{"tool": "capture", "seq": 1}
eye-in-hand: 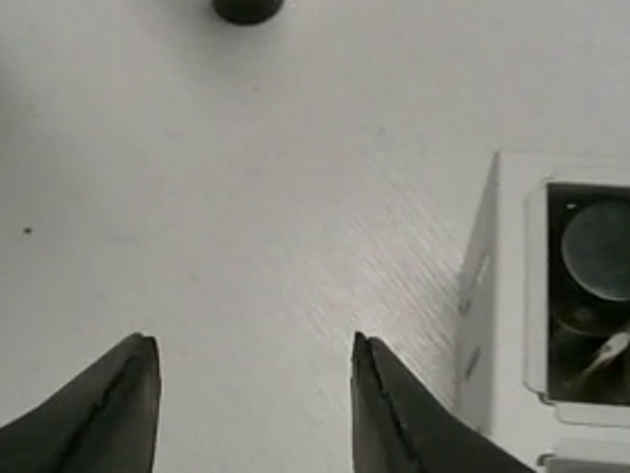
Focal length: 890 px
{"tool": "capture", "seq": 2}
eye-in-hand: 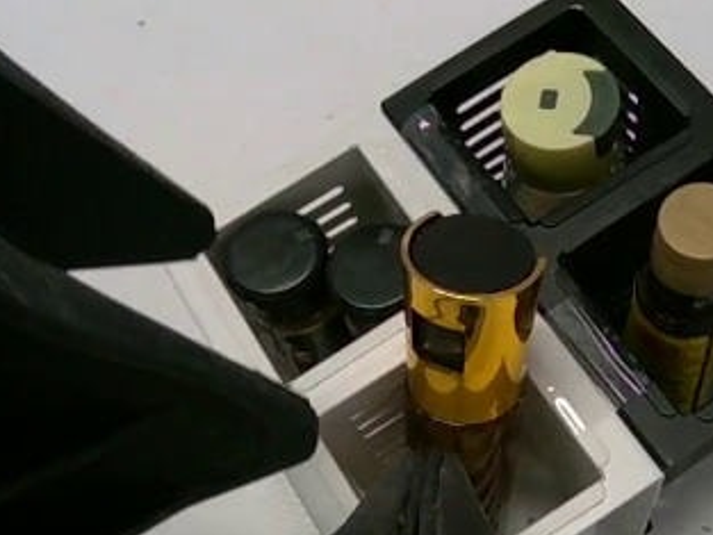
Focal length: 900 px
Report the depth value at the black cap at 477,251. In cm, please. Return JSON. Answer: {"value_cm": 26.6}
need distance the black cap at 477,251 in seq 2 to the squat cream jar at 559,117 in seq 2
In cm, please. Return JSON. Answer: {"value_cm": 11.0}
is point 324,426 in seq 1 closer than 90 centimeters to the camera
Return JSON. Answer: {"value": true}
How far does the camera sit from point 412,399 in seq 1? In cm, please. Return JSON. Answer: {"value_cm": 11.2}
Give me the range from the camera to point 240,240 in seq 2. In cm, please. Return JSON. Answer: {"value_cm": 36.0}
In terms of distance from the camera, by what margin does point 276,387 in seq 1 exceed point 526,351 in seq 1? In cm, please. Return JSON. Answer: {"value_cm": 13.5}
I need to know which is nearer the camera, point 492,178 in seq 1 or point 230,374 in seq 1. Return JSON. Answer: {"value": "point 492,178 in seq 1"}
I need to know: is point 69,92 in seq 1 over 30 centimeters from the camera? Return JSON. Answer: {"value": true}
